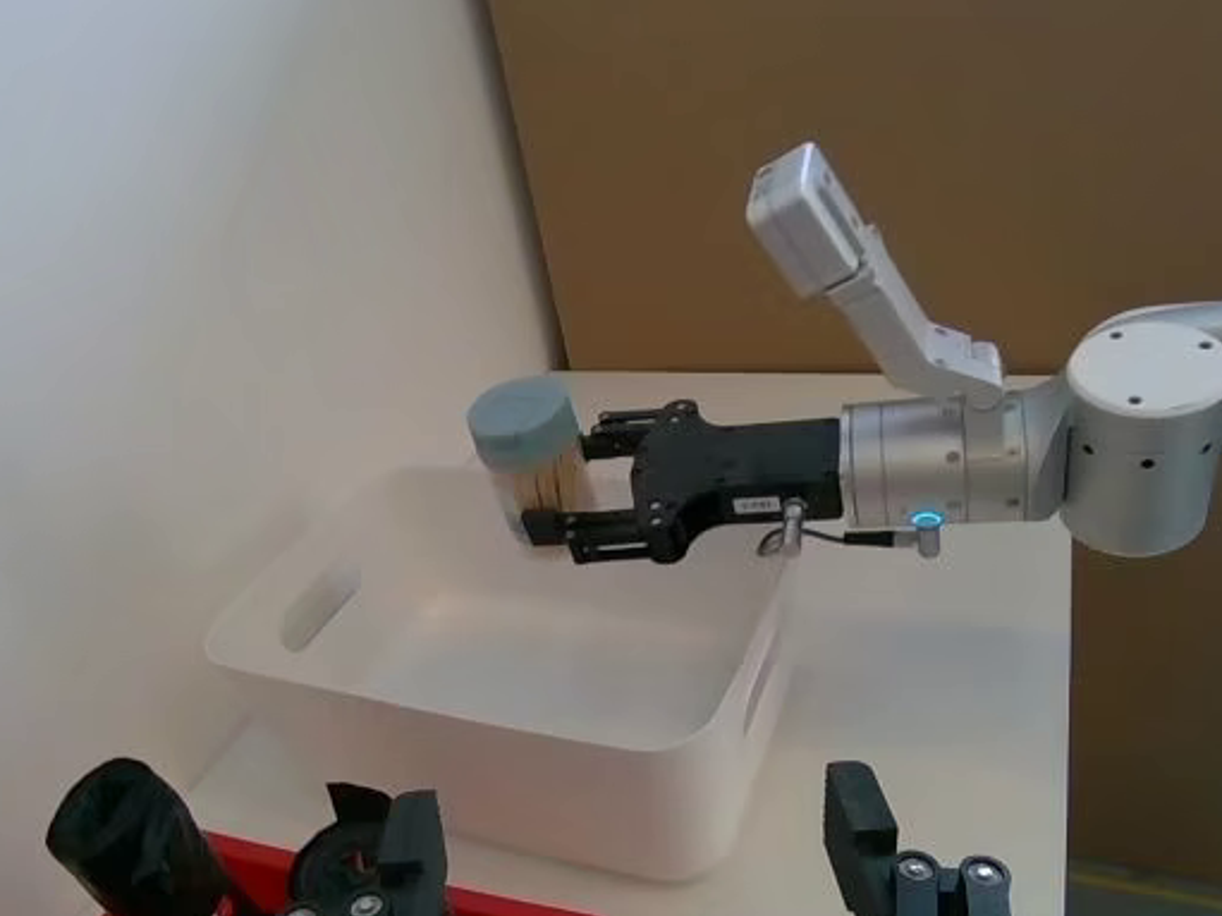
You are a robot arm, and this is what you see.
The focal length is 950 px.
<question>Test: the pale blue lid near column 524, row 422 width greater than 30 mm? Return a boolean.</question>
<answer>true</answer>
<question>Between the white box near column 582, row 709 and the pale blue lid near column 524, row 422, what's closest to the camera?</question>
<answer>pale blue lid</answer>
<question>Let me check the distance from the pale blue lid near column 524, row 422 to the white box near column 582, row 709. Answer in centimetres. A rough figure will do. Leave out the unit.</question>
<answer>22</answer>
